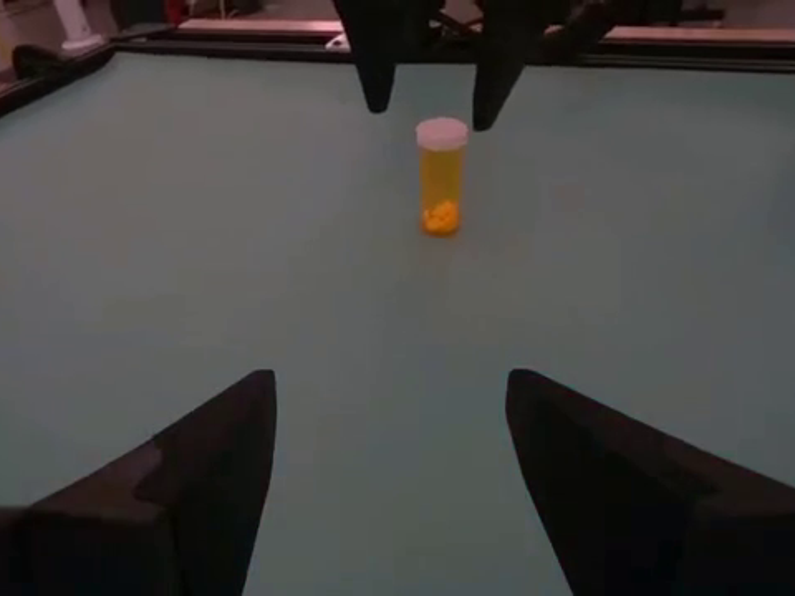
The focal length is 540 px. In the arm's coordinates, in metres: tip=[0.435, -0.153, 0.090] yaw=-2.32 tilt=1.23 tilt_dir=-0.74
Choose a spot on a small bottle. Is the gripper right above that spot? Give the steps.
Small bottle: at (441, 131)
Spot straight below the gripper: (389, 591)
Gap right in the picture ≈ 0.040 m
Gap up in the picture ≈ 0.201 m
Picture right, in the arm's axes = (cos(yaw), sin(yaw)) = (cos(-2.32), sin(-2.32)) = (-0.681, -0.732)
Picture up, in the arm's axes = (-sin(yaw), cos(yaw)) = (0.732, -0.681)
Move = gap right * picture right + gap up * picture up = 0.040 * (-0.681, -0.732) + 0.201 * (0.732, -0.681) = (0.120, -0.166) m
Goal = tip + move = (0.435, -0.153) + (0.120, -0.166) = (0.555, -0.319) m
Length of the move = sqrt(0.120^2 + (-0.166)^2) = 0.205 m
Lined up (within 0.02 m)? 0.205 >= 0.02, so no
